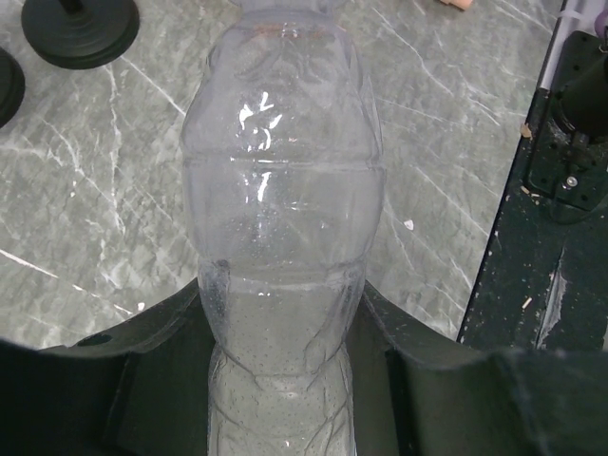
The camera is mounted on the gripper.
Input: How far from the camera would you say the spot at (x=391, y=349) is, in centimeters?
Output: 7.2
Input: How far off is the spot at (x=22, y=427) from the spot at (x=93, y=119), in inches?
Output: 14.7
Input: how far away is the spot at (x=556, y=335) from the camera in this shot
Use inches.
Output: 12.4
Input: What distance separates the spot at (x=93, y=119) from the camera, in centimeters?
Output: 35.2
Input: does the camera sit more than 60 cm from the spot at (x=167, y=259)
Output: Nope
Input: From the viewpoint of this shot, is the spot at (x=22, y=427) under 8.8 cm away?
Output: Yep
